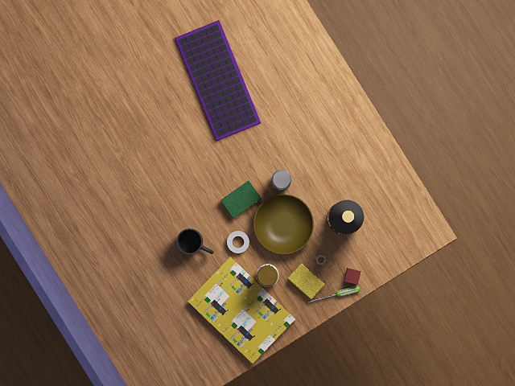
Operator: Need depth of the sponge at pixel 306,281 from the camera.
Robot: Maybe 5.04 m.
Operator: Roughly how far is the book at pixel 241,310 from the block at pixel 352,276 in the actual scene?
Robot: About 0.31 m, straight-line.
Operator: Taking the can at pixel 281,180 as the reference, how far behind it is the surface at 246,379 in depth?
Robot: The surface at 246,379 is farther by 1.05 m.
Operator: Tell me the distance between the camera and the surface at 292,316.
Robot: Somewhere near 5.05 m.
Operator: Tell me if the book at pixel 241,310 is beyond 2 m from the camera. Return a boolean.
Robot: True
Operator: Checking: how far is the block at pixel 352,276 from my camera right now?
Robot: The block at pixel 352,276 sits about 5.03 m away.
